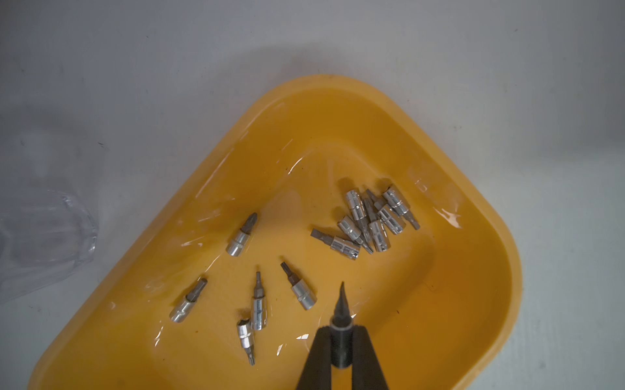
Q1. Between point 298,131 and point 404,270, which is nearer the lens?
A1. point 298,131

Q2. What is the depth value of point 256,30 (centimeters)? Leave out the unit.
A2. 16.5

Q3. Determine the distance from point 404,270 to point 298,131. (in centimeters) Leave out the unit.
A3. 12.5

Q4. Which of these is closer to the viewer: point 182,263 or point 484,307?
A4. point 484,307

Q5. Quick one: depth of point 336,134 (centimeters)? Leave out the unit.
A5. 15.4

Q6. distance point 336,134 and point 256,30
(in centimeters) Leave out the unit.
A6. 9.9

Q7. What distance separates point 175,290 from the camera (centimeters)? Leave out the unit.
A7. 16.3

